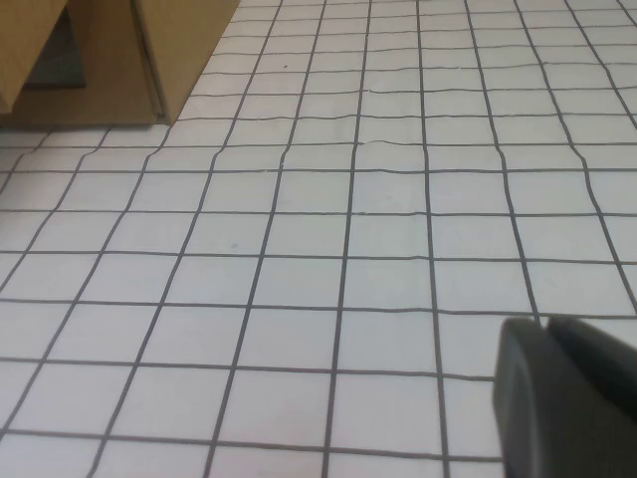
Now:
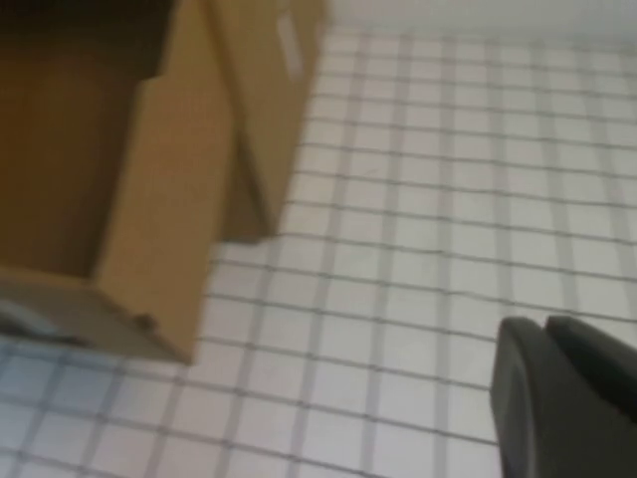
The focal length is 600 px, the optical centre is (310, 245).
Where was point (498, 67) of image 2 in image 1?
out of view
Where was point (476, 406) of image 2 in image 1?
[391, 224]
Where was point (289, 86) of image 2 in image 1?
out of view
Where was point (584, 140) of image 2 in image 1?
[486, 28]
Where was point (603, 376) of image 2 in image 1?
on the gripper
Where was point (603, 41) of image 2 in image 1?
out of view
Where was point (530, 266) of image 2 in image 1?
[441, 114]
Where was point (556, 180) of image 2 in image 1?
[462, 55]
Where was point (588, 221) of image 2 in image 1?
[499, 78]
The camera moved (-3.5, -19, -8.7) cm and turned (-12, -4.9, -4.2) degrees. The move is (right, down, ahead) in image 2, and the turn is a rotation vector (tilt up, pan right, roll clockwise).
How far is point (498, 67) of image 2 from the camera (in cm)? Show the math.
Match in image 1: out of view, so can't triangulate
Estimated depth: about 63.4 cm
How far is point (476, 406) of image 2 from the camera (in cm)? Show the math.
Match in image 1: (391, 224)
Lens distortion: small
With the camera's turn undone = (391, 224) rotated by (12, 4.9, 4.2) degrees = (453, 102)
Parallax in y = 102 - 406 = -304 px
Pixels from centre = 102 - 245 = -143 px
Depth = (focal length * move down - pixels from centre * move ahead) / parallax = (600 * (-19) - (-143) * (-8.7)) / (-304) = (-11400 - 1244.1) / (-304) = -12644.1 / (-304) = 41.6 cm
